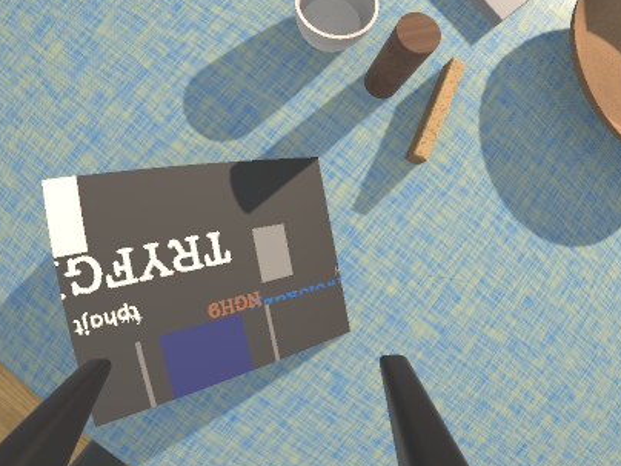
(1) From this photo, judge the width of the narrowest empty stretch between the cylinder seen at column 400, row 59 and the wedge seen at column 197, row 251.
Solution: 50 mm.
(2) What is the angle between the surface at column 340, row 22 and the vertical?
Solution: 90 deg.
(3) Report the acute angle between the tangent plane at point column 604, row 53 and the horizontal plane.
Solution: 0 deg.
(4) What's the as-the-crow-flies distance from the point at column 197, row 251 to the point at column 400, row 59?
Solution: 130 mm.
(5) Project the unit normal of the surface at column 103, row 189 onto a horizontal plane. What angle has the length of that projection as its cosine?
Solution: 54 deg.
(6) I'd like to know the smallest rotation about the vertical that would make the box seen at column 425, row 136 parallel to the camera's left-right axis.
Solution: 66 deg.
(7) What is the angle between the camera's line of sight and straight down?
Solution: 5 deg.
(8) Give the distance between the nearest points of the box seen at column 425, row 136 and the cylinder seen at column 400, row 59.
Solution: 20 mm.
